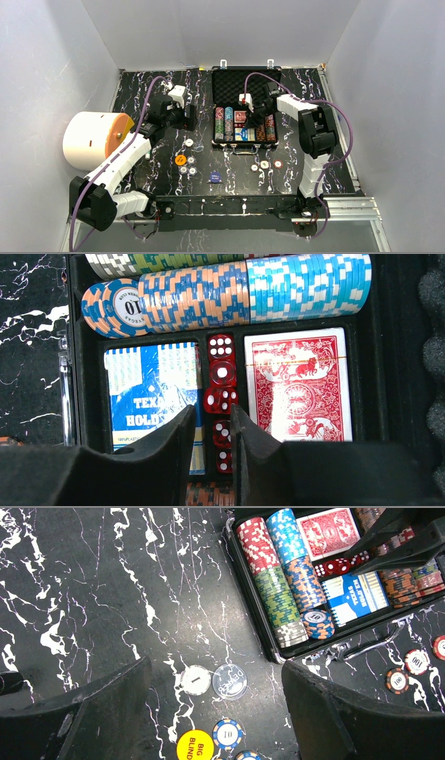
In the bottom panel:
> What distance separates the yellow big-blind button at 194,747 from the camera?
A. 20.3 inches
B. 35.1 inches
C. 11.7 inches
C
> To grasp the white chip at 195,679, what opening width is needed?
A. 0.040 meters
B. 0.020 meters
A
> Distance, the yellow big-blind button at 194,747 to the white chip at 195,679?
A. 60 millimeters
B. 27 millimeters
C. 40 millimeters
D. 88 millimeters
D
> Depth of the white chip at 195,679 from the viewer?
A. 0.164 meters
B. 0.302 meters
B
